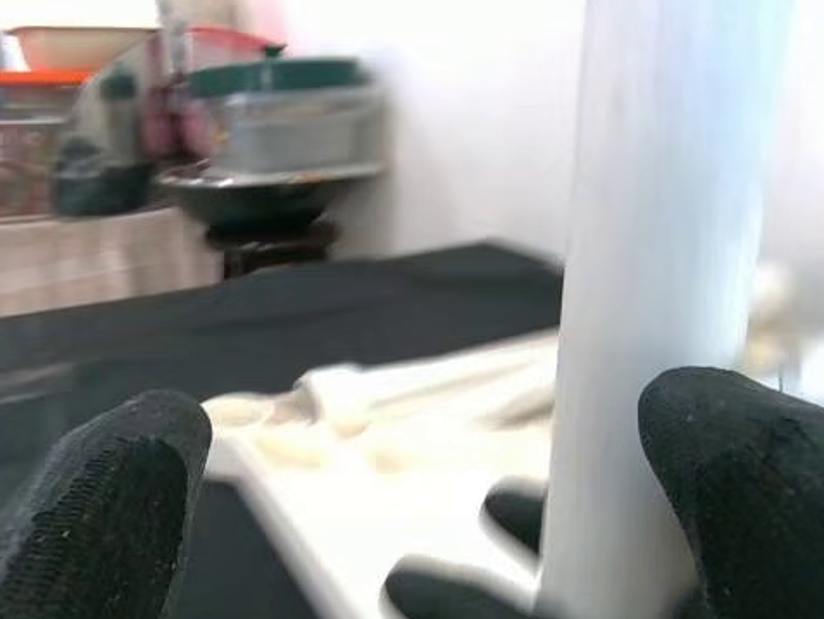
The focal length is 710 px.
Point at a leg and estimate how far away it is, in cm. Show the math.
Pixel: (671, 252)
Edge pixels: (566, 270), (750, 286)
Size in pixels = √((750 - 566)² + (286 - 270)²) = 185 px
Real size ≈ 3.1 cm
Depth = focal length × real size / size in pixels = 710 × 3.1 / 185 = 11.9 cm
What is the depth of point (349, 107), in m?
0.976
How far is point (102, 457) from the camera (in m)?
0.073
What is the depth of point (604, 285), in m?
0.123
